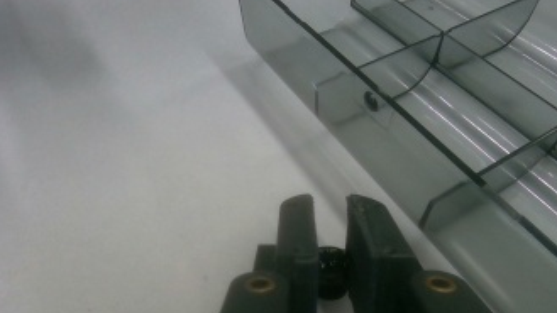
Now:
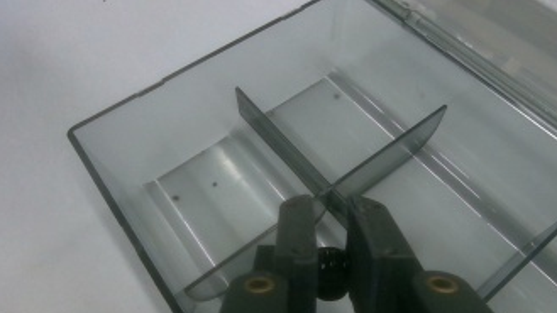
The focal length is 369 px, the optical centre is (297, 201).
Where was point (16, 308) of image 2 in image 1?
[151, 128]
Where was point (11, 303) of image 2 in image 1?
[147, 125]
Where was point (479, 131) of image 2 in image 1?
out of view
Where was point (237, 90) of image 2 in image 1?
out of view
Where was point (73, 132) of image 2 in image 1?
out of view
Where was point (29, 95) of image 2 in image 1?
out of view
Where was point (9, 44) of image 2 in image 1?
out of view
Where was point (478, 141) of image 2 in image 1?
out of view
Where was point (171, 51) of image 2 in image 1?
out of view
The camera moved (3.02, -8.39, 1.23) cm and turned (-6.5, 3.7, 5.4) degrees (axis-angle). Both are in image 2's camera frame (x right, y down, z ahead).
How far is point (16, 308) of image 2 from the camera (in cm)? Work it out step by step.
Match in image 1: (151, 128)
Lens distortion: small
Corrected for the turn = (151, 128) rotated by (6.5, -3.7, -5.4) degrees = (109, 97)
Shift in y = 97 - 308 = -211 px
Pixels from centre = 97 - 201 = -104 px
Depth = (focal length * move down - pixels from centre * move ahead) / shift = (369 * (-8.39) - (-104) * 1.23) / (-211) = (-3095.91 - (-127.92)) / (-211) = -2967.99 / (-211) = 14.1 cm
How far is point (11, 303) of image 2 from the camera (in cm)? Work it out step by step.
Match in image 1: (147, 125)
Lens distortion: small
Corrected for the turn = (147, 125) rotated by (6.5, -3.7, -5.4) degrees = (105, 94)
Shift in y = 94 - 303 = -209 px
Pixels from centre = 94 - 201 = -107 px
Depth = (focal length * move down - pixels from centre * move ahead) / shift = (369 * (-8.39) - (-107) * 1.23) / (-209) = (-3095.91 - (-131.61)) / (-209) = -2964.3 / (-209) = 14.2 cm
